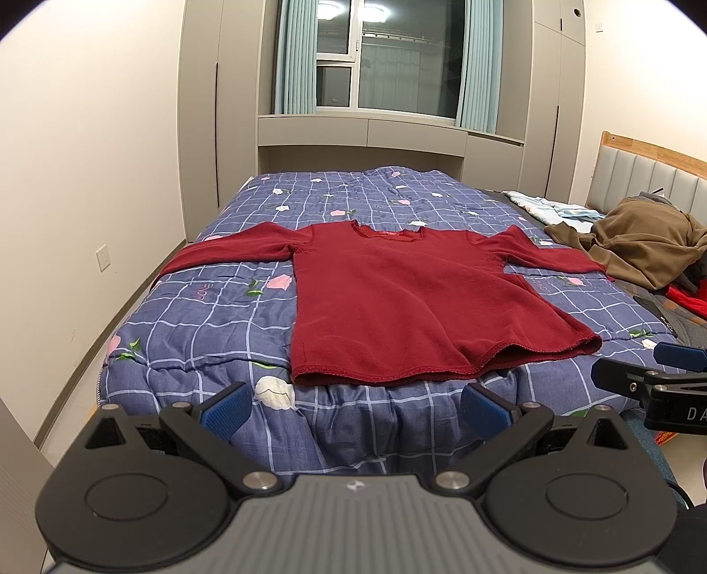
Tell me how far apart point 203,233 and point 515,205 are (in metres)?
1.34

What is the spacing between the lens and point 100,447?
66 millimetres

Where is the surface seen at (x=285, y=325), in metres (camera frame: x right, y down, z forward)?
(-0.091, 0.023, 0.408)

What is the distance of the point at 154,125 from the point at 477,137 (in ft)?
6.72

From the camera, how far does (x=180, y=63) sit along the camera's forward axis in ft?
4.71

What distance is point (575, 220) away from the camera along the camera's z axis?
1.26 meters

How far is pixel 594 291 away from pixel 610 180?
159.9 centimetres

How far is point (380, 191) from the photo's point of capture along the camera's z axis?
121.3 cm

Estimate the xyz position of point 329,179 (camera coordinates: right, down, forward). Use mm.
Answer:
(-123, -558, 1355)

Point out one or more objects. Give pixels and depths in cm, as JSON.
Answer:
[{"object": "bed", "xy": [212, 322], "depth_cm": 39.9}]

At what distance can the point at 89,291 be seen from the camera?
102.5 centimetres

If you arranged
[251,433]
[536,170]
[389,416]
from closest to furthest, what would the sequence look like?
[251,433] < [389,416] < [536,170]

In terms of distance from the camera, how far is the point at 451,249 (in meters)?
0.67

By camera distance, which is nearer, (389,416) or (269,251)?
(389,416)

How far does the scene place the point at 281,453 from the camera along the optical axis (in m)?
0.26

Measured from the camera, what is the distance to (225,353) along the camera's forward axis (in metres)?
0.34

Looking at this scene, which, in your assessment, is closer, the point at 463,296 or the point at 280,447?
the point at 280,447

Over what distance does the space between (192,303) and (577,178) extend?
2758 millimetres
